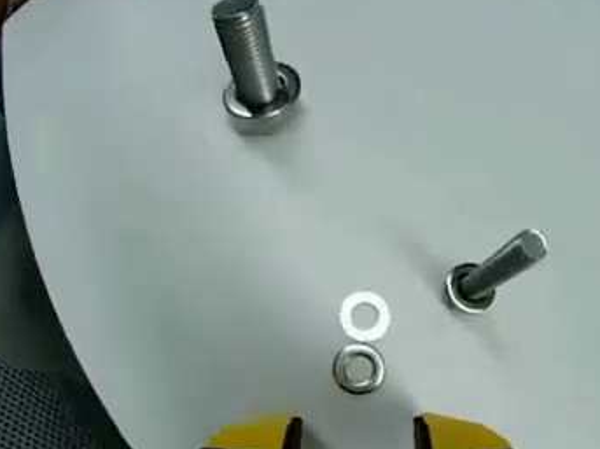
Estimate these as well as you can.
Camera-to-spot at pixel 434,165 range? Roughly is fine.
About 16 centimeters
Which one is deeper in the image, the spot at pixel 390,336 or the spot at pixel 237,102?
The spot at pixel 237,102
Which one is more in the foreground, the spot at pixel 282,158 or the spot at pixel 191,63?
The spot at pixel 282,158
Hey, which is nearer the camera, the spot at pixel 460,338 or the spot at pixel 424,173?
The spot at pixel 460,338
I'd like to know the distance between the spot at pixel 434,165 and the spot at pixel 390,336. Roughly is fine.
About 8 centimeters
